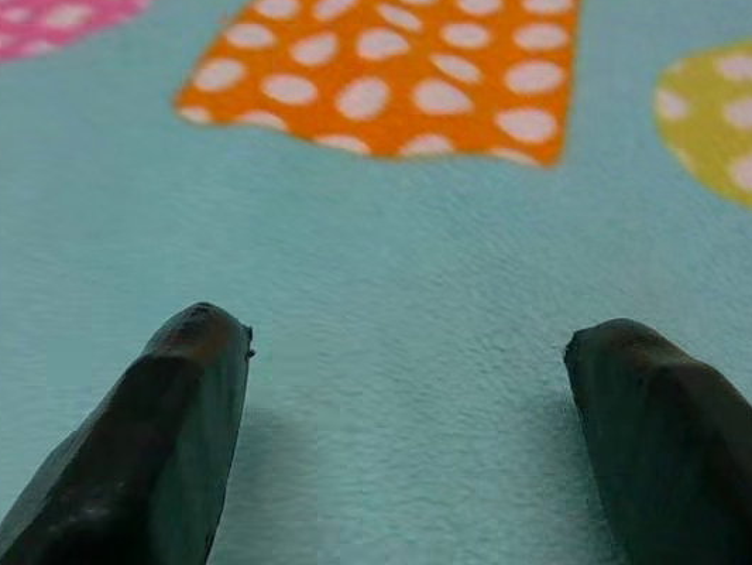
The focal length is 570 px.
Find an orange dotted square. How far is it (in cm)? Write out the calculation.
Location: (391, 65)
Opposite edges: (204, 52), (572, 73)
Size in the image = sqrt((572 - 204)^2 + (73 - 52)^2) = 369 px
Real size: about 13.6 cm
Distance = focal length * real size / size in the image = 570 * 13.6 / 369 = 21.0 cm
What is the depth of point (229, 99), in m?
0.198
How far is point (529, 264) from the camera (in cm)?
14.5
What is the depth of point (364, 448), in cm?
11.8
